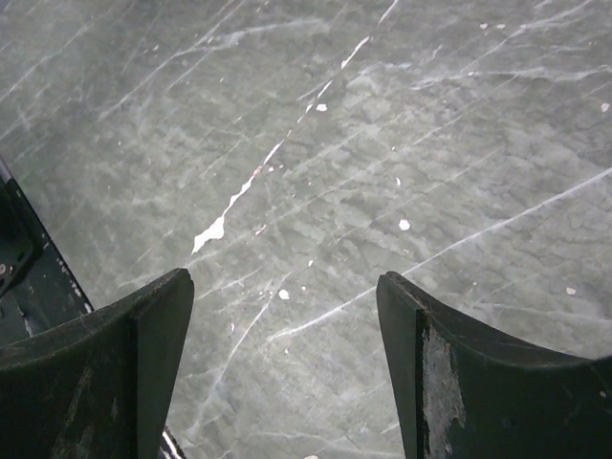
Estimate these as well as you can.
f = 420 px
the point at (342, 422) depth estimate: 10.0 in
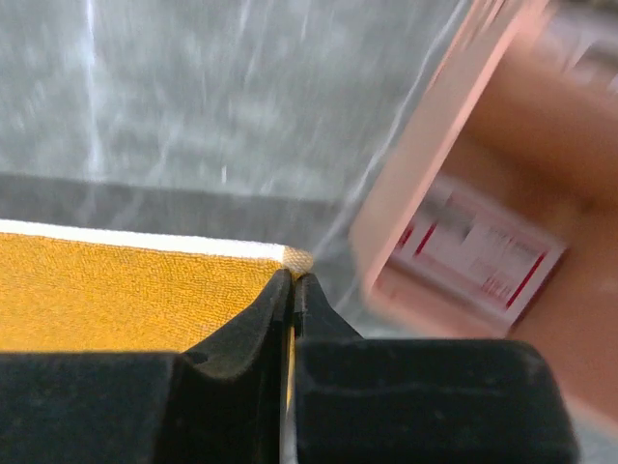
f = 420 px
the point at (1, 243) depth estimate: 6.6 in
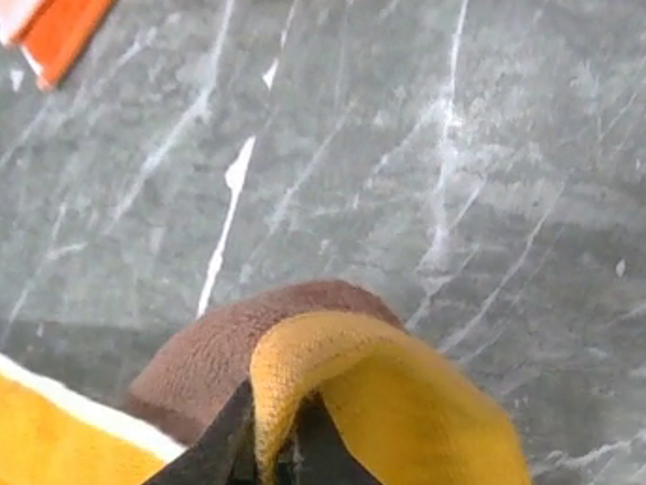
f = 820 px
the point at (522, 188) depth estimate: 9.3 in
